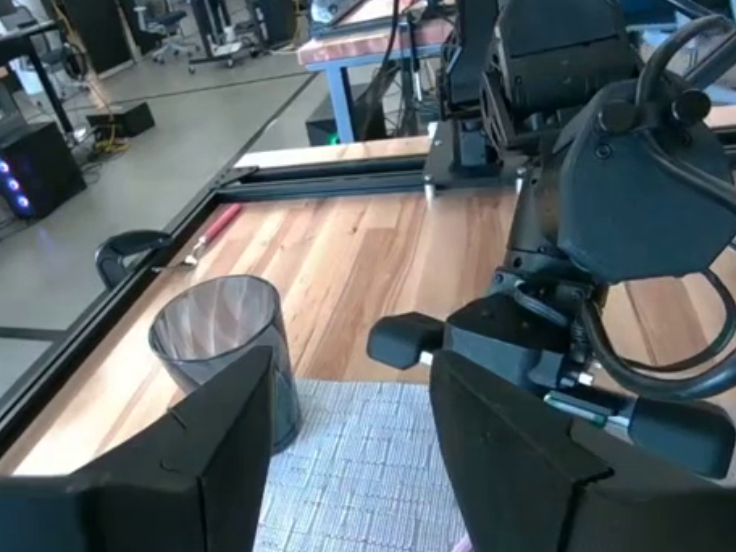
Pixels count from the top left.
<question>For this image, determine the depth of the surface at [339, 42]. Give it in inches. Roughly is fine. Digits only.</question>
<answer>70</answer>
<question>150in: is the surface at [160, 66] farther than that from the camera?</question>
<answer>yes</answer>
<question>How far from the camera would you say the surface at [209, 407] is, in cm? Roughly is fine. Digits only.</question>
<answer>7</answer>
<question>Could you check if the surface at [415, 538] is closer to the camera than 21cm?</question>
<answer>no</answer>
